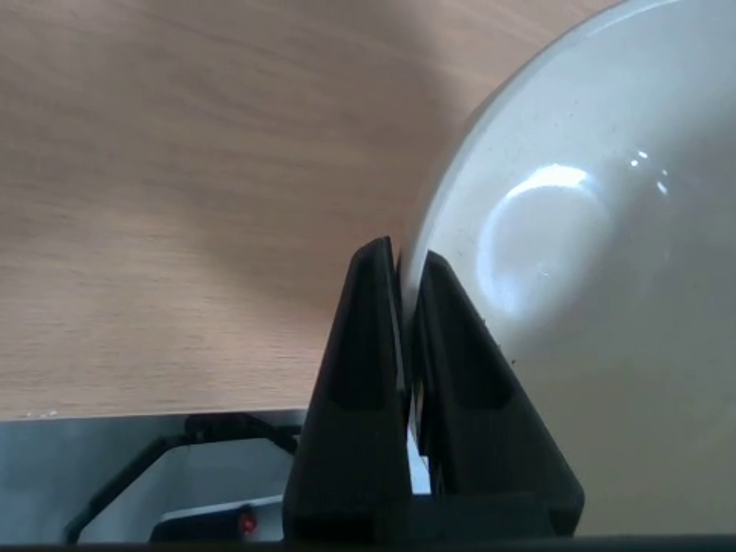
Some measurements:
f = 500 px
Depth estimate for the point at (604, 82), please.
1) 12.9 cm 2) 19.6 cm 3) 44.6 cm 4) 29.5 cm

1) 12.9 cm

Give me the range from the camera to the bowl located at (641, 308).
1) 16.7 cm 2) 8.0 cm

1) 16.7 cm

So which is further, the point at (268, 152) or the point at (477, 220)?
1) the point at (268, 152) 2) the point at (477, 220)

1) the point at (268, 152)

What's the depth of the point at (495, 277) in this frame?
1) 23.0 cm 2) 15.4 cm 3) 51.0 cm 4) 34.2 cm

2) 15.4 cm

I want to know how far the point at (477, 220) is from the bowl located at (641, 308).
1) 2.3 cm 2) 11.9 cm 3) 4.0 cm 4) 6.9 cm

4) 6.9 cm

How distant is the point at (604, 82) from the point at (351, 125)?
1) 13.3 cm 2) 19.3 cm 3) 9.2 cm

3) 9.2 cm

